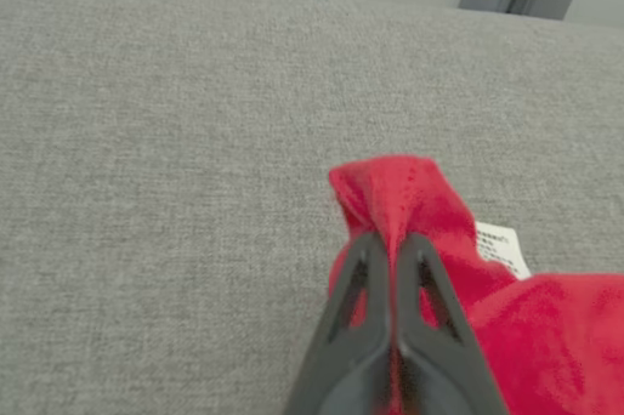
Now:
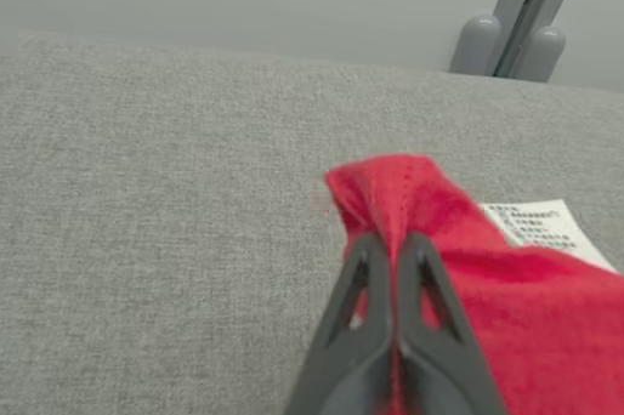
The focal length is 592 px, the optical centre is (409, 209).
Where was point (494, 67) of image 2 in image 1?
[506, 6]
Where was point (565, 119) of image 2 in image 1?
[577, 55]
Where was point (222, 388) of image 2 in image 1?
[205, 330]
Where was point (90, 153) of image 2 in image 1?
[66, 85]
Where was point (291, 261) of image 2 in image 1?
[282, 198]
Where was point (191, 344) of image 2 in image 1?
[171, 283]
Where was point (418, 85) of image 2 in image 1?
[420, 19]
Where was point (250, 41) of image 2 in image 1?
out of view
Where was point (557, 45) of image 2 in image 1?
out of view
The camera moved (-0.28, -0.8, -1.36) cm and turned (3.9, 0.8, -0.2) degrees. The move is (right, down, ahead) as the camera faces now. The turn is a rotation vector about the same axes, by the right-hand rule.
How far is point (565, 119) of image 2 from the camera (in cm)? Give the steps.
Same point in image 1: (577, 55)
Lens distortion: small
With the camera's turn undone = (577, 55) rotated by (-3.9, -0.8, 0.2) degrees = (566, 98)
Disparity in y = 98 - 119 = -21 px
Pixels from centre = 98 - 209 = -111 px
Depth = (focal length * move down - pixels from centre * move ahead) / disparity = (592 * (-0.8) - (-111) * (-1.36)) / (-21) = (-473.6 - 150.96) / (-21) = -624.56 / (-21) = 29.7 cm
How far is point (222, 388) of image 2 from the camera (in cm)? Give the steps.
Same point in image 1: (205, 330)
Lens distortion: small
With the camera's turn undone = (205, 330) rotated by (-3.9, -0.8, 0.2) degrees = (192, 373)
Disparity in x = 192 - 222 = -30 px
Pixels from centre = 192 - 409 = -217 px
Depth = (focal length * move right - pixels from centre * move ahead) / disparity = (592 * (-0.28) - (-217) * (-1.36)) / (-30) = (-165.76 - 295.12) / (-30) = -460.88 / (-30) = 15.4 cm
